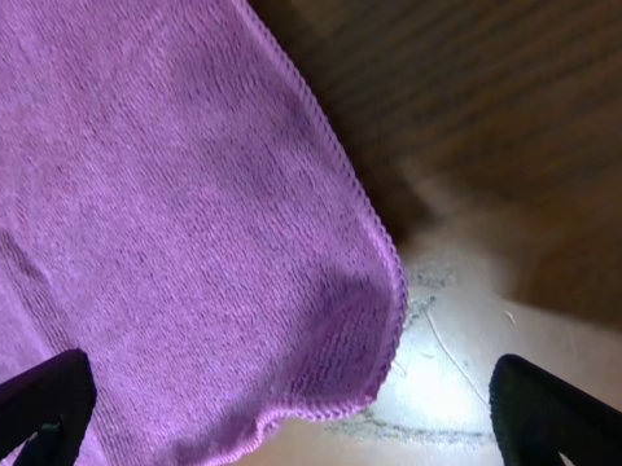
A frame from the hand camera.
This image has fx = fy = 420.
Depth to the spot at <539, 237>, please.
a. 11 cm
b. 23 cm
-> a.
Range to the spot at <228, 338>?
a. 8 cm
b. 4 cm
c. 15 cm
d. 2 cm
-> c.
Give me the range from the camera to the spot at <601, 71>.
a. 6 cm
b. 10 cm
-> b.
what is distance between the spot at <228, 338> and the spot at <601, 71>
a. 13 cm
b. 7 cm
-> a.
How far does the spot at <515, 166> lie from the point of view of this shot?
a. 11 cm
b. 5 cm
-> a.
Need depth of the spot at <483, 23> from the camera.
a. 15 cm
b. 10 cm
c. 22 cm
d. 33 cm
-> b.
